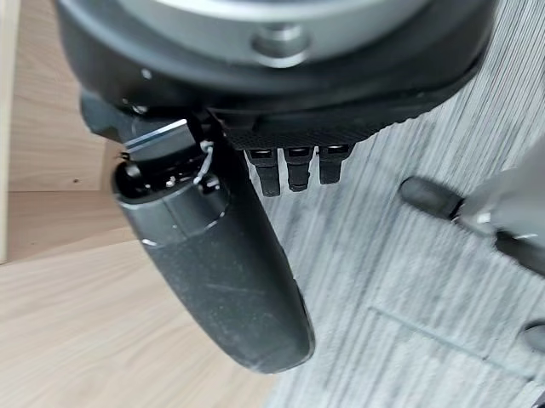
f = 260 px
* **farthest of the surface at (415, 128) and the surface at (171, 286):** surface at (415, 128)
* **the surface at (172, 331) z distance from camera (centimeters):** 44.8
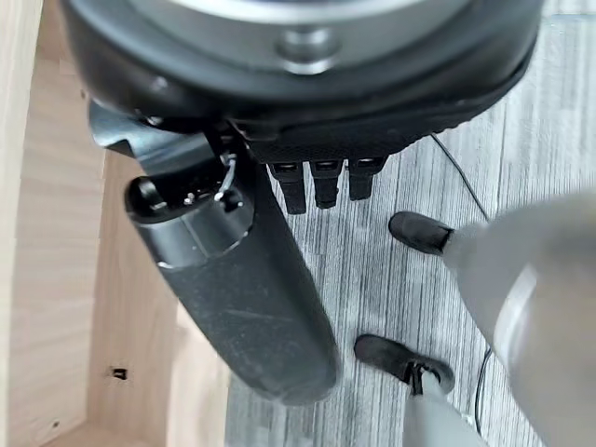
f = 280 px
* **farthest of the surface at (206, 197) and the surface at (400, 197):** surface at (400, 197)
* **the surface at (478, 170) z distance from camera (centimeters):** 55.7
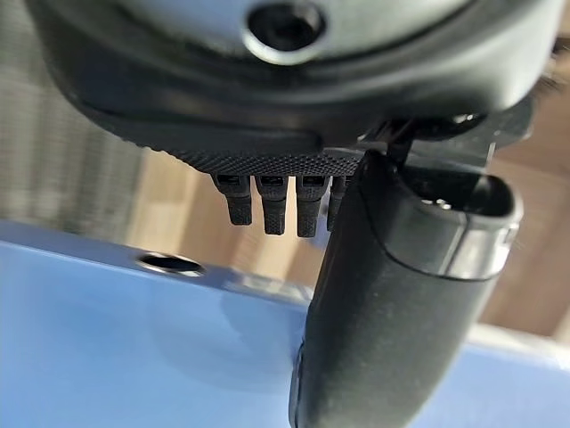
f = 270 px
* **farthest of the surface at (531, 391) and the surface at (444, 308):** surface at (531, 391)
* **the surface at (411, 135) z distance from camera (centimeters):** 5.7
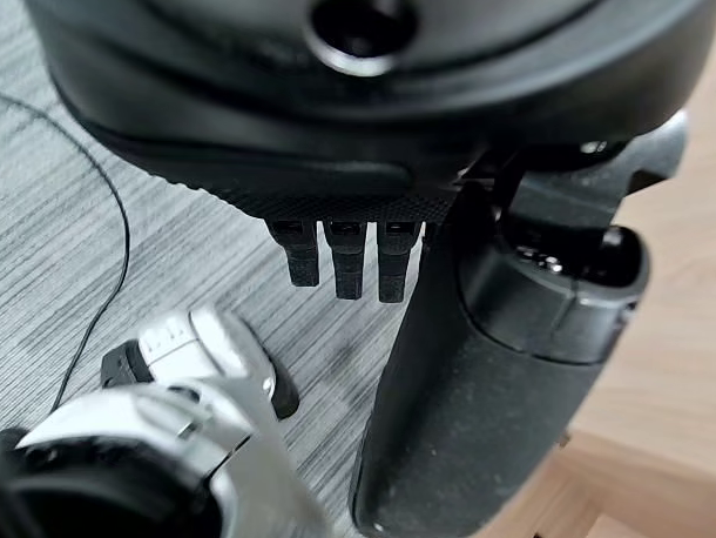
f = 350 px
* **farthest of the surface at (146, 478) and the surface at (616, 457):** surface at (616, 457)
* **the surface at (659, 485) z distance from camera (centimeters):** 40.7
